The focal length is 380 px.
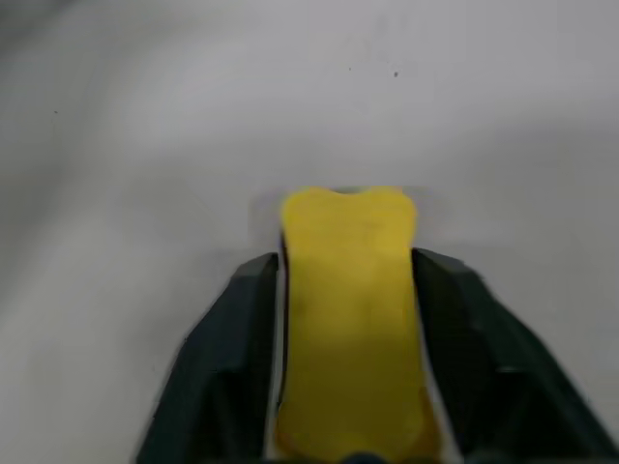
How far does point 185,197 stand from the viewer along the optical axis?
12.0 cm

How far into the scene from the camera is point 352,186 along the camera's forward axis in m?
0.122

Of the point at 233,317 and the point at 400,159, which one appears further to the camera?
the point at 400,159

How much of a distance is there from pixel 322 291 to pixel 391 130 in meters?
0.066

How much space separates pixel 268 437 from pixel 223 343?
0.025m

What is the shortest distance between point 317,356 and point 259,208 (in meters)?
0.052

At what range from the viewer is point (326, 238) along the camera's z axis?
98 millimetres

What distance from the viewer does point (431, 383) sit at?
0.087m

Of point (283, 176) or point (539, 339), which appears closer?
point (539, 339)

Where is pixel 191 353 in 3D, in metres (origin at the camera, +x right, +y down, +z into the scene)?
(-0.020, 0.021, 0.065)

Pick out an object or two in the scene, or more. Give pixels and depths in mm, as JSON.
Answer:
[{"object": "yellow eraser", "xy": [348, 320], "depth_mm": 89}]

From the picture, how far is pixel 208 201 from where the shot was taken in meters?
0.120

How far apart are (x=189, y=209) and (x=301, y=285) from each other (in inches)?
1.88

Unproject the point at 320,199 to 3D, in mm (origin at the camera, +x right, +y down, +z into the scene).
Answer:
(4, -9, 104)

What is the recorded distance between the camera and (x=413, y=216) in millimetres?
103

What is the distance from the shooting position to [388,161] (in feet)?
0.409

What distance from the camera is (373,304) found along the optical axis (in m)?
0.090
